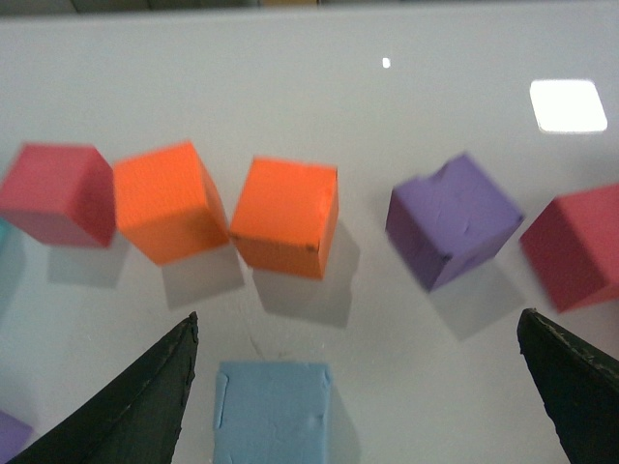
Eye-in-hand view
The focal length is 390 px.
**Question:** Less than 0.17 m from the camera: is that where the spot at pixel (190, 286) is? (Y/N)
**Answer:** N

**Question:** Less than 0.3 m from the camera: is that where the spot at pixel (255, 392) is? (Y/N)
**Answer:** Y

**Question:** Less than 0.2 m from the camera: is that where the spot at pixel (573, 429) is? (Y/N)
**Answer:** Y

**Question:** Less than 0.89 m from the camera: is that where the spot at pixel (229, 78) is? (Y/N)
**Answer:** Y

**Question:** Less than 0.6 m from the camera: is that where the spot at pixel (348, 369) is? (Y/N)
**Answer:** Y

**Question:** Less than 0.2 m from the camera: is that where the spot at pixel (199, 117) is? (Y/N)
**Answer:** N

